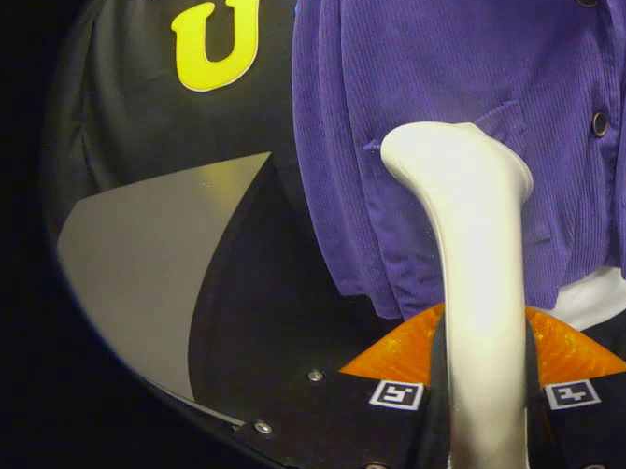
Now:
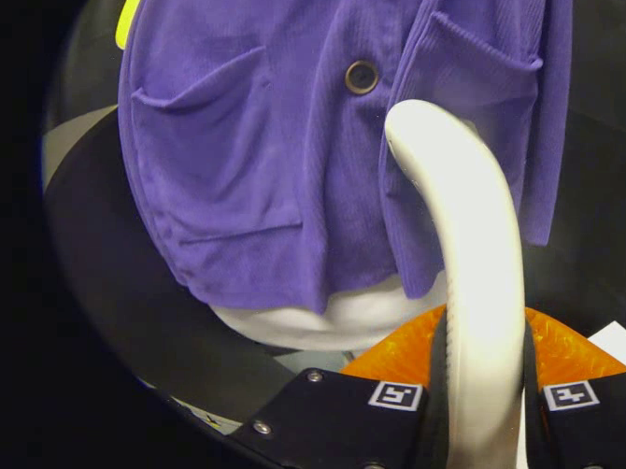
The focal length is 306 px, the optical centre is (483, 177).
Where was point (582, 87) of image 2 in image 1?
out of view
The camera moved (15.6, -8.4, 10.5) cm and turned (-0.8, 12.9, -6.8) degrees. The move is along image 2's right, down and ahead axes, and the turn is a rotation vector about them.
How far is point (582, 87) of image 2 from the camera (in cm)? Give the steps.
In image 1: out of view, so can't triangulate
Depth ~ 59.5 cm
